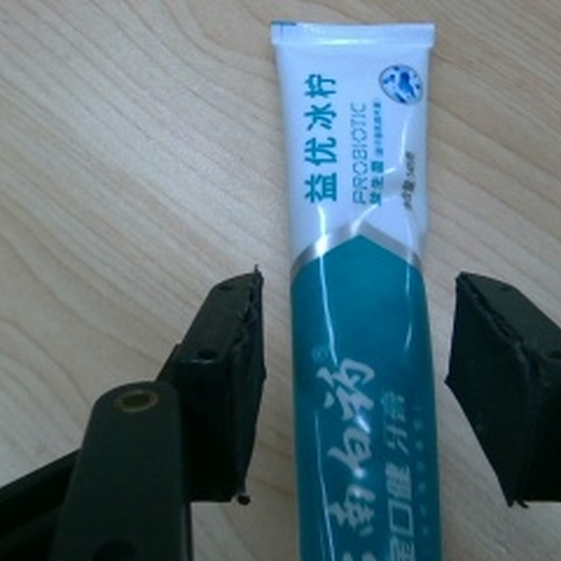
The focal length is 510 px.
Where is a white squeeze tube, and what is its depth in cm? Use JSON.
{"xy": [349, 66], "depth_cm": 13.9}
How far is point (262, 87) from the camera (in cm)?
15.1
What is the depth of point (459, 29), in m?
0.154
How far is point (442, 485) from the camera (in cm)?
13.2
